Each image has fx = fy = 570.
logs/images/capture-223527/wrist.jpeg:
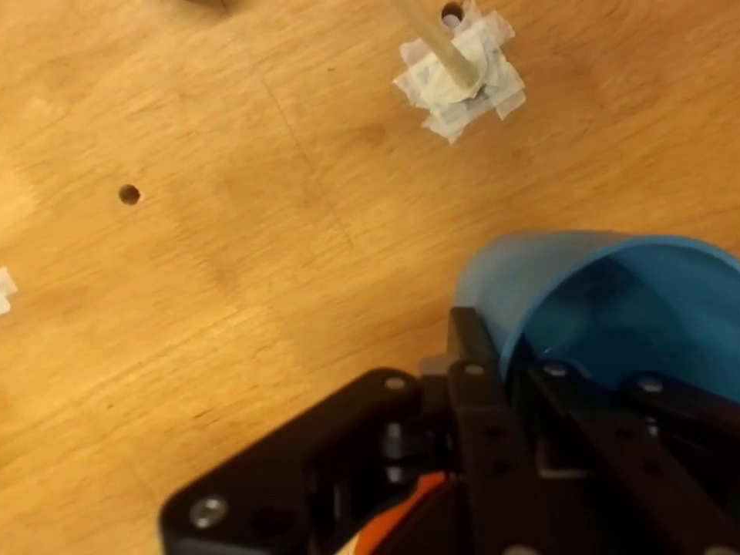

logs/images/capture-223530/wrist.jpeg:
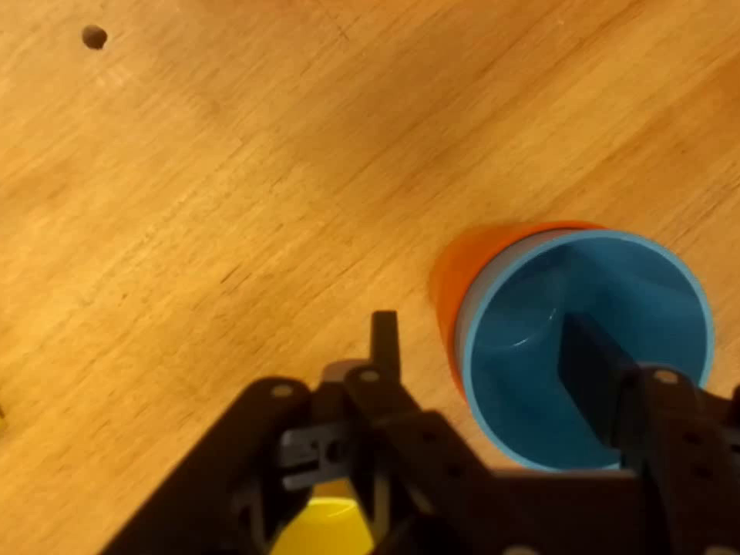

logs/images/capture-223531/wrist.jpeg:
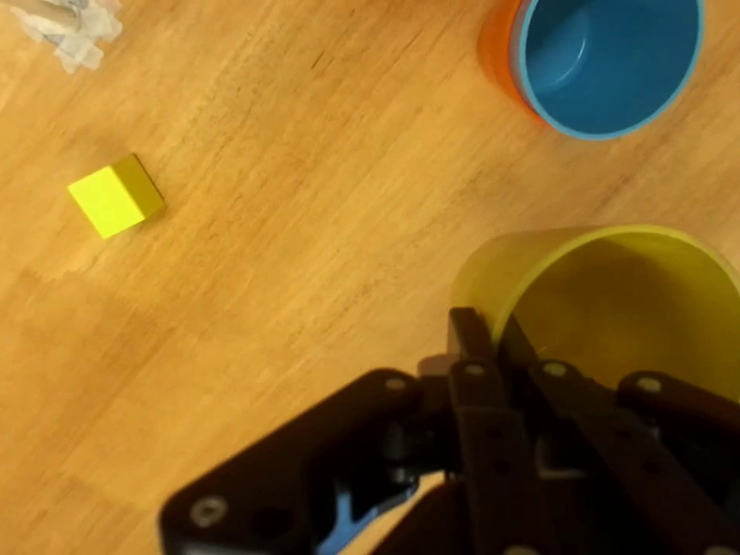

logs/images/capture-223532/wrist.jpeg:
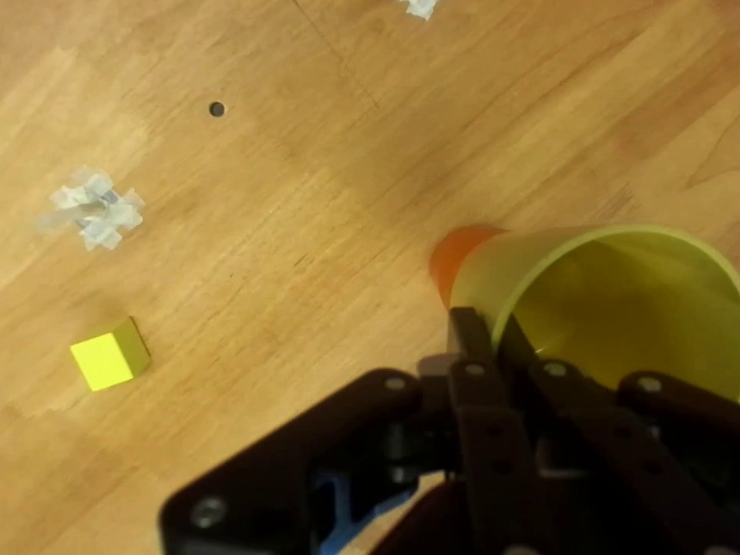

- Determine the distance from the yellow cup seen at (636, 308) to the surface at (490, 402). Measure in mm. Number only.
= 118
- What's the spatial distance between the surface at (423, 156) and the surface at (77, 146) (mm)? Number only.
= 219
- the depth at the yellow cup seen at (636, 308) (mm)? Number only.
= 204
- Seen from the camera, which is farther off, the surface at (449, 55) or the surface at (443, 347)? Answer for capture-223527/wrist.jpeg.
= surface at (443, 347)
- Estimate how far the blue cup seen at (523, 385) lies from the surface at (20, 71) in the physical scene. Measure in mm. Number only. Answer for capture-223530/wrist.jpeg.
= 241
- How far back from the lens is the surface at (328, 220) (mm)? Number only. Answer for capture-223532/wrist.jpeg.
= 387
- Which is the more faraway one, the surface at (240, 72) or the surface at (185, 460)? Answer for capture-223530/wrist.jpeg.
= surface at (240, 72)
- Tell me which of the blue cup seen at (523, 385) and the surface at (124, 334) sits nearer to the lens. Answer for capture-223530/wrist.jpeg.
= blue cup seen at (523, 385)
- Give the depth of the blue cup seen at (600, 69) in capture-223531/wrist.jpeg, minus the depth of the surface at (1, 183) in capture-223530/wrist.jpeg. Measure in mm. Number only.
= 56
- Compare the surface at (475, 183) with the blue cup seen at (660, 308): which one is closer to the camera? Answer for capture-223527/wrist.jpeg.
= blue cup seen at (660, 308)
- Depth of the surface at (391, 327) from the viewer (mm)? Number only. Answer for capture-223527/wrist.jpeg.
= 261
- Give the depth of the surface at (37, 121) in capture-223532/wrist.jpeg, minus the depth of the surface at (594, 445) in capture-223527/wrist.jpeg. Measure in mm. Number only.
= 251
